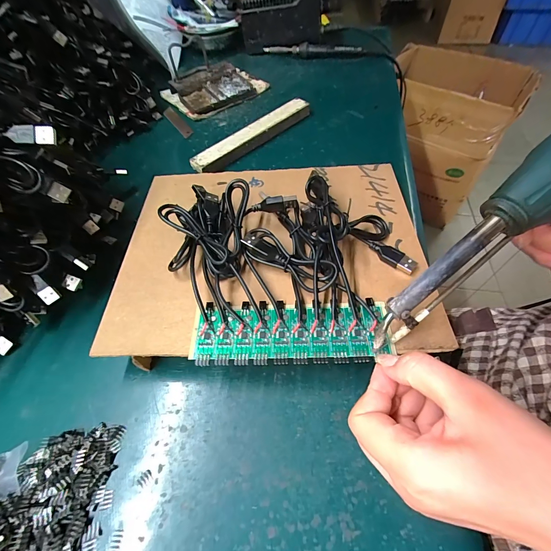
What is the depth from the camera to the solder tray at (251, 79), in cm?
49.7
